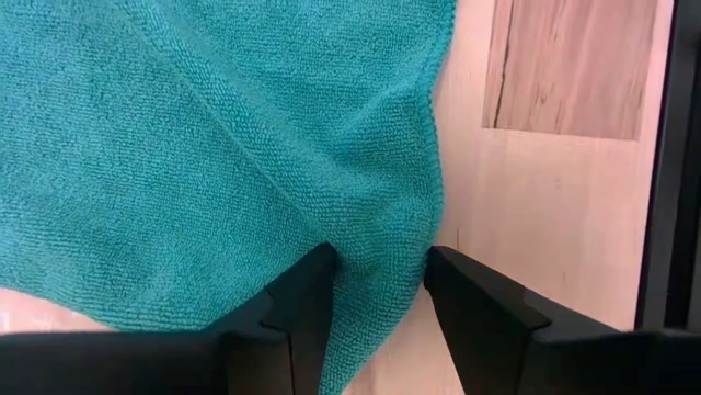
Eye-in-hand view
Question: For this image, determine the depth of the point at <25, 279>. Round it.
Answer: About 11 cm from the camera.

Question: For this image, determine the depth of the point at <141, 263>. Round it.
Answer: About 11 cm from the camera.

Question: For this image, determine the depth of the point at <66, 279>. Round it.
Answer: About 11 cm from the camera.

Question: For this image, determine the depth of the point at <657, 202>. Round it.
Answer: About 10 cm from the camera.

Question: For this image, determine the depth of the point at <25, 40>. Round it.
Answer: About 11 cm from the camera.

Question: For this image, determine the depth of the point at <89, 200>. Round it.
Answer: About 11 cm from the camera.

